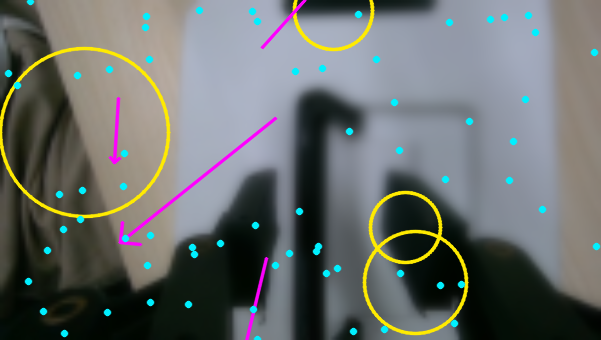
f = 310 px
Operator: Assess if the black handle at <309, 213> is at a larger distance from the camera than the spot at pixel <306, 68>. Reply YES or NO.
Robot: NO
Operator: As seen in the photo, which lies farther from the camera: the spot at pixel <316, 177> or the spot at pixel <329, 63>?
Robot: The spot at pixel <329, 63>, it's more distant.
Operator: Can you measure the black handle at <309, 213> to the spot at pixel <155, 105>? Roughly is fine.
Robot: I get 13 centimetres.
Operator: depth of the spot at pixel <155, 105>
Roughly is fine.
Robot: Approximately 18 centimetres.
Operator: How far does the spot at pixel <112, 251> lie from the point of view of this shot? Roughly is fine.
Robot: I'd say 29 centimetres.
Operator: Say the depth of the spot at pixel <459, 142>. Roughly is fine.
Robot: It's 14 centimetres away.
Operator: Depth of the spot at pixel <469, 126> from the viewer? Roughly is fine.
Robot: It's 14 centimetres away.
